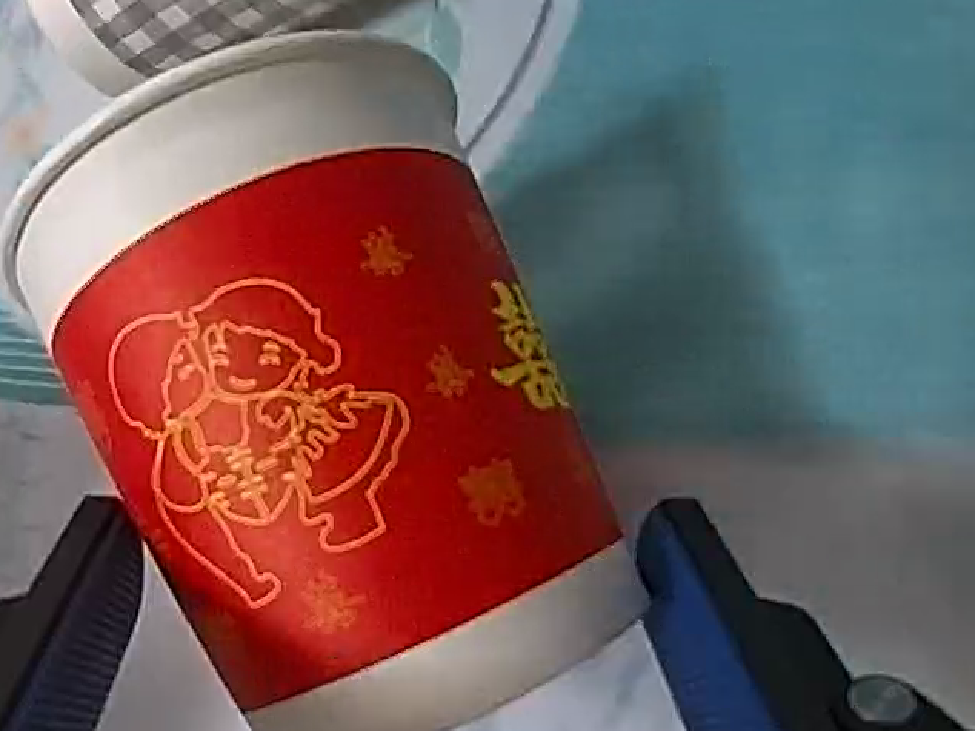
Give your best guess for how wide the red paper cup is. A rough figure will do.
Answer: 2 inches
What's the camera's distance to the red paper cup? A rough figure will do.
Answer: 4 inches
